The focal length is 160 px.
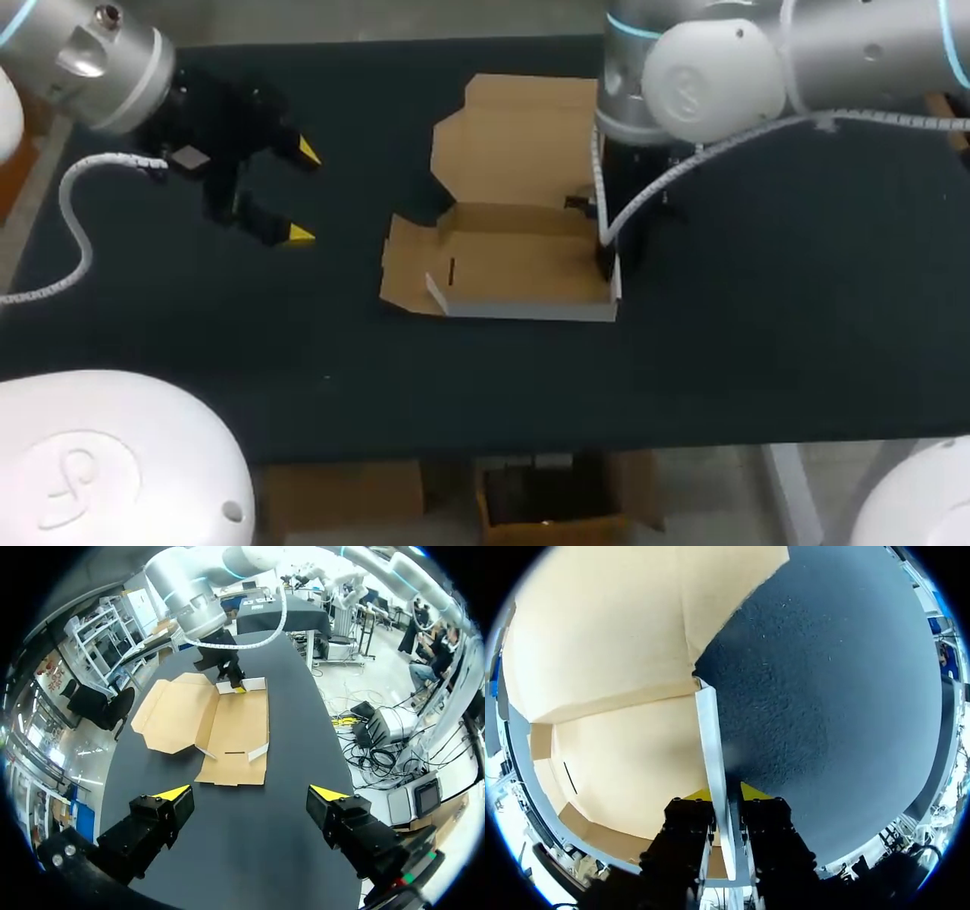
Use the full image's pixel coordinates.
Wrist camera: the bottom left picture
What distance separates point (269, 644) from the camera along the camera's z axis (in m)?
0.603

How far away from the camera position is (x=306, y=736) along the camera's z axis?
13.28 inches

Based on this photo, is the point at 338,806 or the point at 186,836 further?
the point at 186,836

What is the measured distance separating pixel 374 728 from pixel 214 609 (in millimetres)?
1174

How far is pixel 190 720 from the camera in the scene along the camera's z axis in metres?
0.338

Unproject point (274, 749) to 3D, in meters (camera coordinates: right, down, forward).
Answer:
(0.053, 0.034, 0.335)

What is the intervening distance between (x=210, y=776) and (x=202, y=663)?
264 millimetres

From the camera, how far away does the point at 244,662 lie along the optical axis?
21.51 inches

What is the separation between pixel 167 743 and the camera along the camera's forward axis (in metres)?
0.298

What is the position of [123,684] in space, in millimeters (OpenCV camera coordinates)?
(-2391, -930, 2206)

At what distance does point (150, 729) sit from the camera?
0.309 m

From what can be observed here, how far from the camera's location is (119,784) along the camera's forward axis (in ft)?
1.161

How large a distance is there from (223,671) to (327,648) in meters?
1.606

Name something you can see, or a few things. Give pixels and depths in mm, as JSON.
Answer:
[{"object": "box", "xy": [230, 729], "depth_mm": 379}]

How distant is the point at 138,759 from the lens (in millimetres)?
392

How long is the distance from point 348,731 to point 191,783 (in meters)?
1.134

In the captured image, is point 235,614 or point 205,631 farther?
point 235,614

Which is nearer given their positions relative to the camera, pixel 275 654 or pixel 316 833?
pixel 316 833
